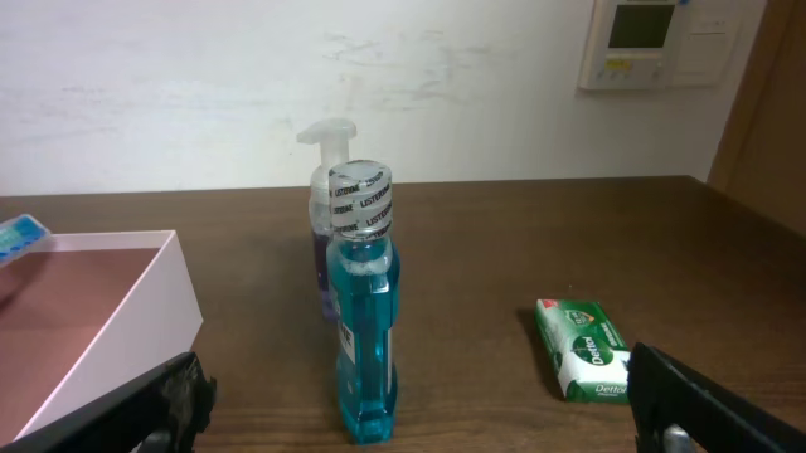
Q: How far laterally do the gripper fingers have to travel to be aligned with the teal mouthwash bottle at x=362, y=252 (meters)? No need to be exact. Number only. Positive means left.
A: 0.02
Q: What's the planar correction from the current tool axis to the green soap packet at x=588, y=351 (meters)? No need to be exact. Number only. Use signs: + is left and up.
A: (-0.13, -0.13)
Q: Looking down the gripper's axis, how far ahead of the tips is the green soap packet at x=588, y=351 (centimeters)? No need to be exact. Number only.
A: 16
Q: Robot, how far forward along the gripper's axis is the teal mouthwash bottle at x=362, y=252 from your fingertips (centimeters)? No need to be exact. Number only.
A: 11
